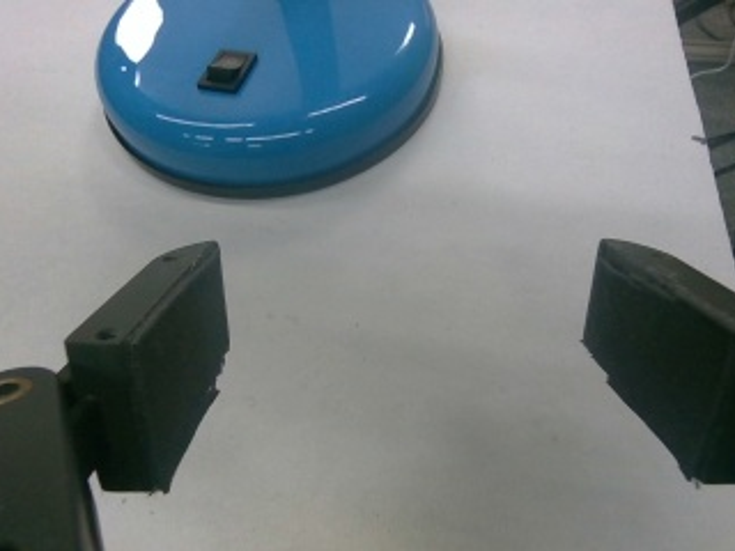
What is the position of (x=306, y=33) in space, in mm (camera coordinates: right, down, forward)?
(-24, -94, 193)

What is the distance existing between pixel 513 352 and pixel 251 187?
0.347 feet

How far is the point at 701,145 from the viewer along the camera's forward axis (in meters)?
0.19

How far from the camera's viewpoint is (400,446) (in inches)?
5.37

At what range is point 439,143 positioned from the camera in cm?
19.3

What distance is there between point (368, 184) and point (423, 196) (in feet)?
0.07

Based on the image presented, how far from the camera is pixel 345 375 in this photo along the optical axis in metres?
0.15

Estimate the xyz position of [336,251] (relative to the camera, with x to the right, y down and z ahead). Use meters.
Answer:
(-0.010, -0.008, 0.170)

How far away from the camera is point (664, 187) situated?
0.578 ft

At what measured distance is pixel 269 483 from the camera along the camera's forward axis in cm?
13.4

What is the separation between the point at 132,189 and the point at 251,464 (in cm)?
11.5

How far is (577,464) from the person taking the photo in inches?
5.18

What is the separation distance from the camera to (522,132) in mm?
194

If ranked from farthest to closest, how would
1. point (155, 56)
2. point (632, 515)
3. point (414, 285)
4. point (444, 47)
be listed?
point (444, 47) → point (155, 56) → point (414, 285) → point (632, 515)

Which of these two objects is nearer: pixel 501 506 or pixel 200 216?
pixel 501 506

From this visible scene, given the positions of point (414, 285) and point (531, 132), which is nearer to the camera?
point (414, 285)

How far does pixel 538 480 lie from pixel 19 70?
274 mm

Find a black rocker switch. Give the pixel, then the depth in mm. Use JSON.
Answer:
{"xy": [228, 67], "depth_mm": 179}
